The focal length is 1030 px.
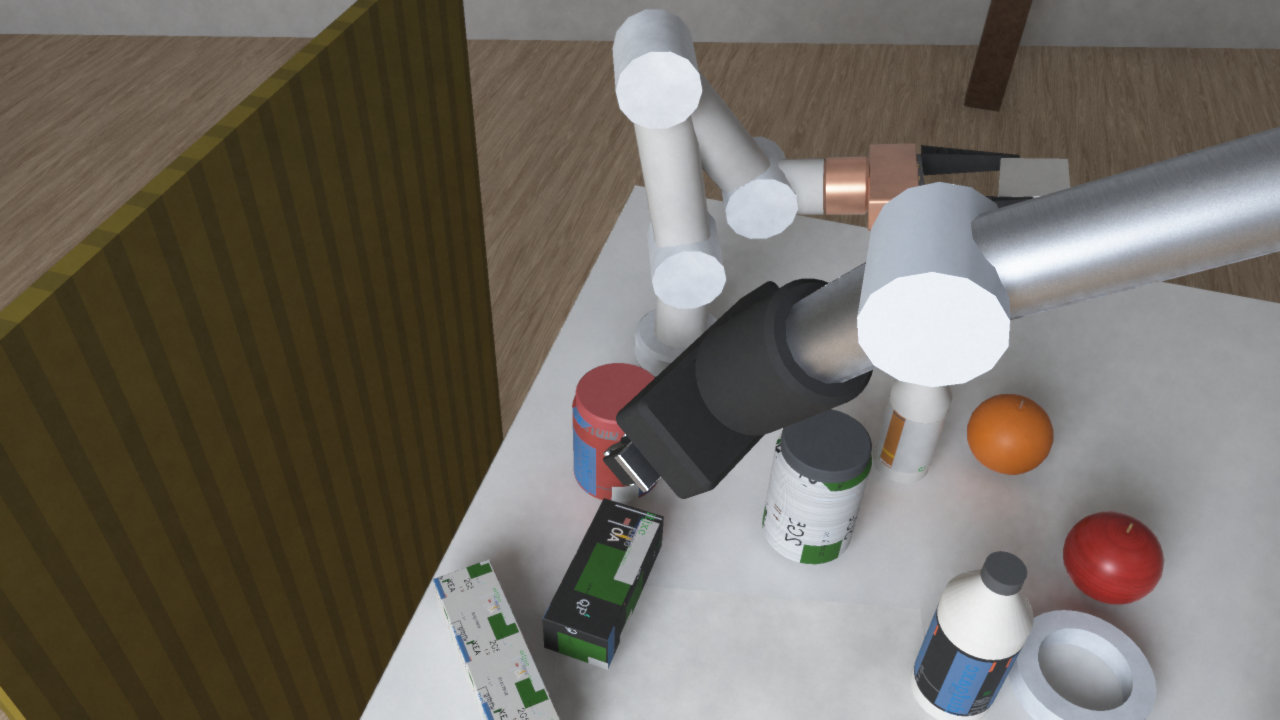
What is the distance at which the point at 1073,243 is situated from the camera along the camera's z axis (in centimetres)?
34.6

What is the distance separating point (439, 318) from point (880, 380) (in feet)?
2.074

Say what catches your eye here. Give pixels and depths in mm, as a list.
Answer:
- jar (817, 487): 874 mm
- bottle (973, 640): 762 mm

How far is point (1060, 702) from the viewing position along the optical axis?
2.725 feet

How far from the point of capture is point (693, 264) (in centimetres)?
101.7

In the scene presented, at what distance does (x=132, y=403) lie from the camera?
33.00 inches

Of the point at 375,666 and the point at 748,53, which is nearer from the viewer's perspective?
the point at 375,666

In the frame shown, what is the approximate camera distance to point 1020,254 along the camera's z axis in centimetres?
35.2

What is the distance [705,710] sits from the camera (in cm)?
84.2

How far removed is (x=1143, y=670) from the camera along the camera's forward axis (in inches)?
33.62

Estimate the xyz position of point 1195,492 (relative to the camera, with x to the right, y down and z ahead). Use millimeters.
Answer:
(555, 132, 1028)

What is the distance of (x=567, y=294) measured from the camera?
2232 mm

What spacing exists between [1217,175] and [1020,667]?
62.0cm

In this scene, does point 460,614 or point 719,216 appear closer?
point 460,614

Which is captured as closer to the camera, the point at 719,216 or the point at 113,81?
the point at 719,216

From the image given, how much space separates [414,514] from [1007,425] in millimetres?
871

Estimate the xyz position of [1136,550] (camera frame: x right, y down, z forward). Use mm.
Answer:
(426, 163, 883)

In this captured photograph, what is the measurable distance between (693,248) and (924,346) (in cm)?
65.5
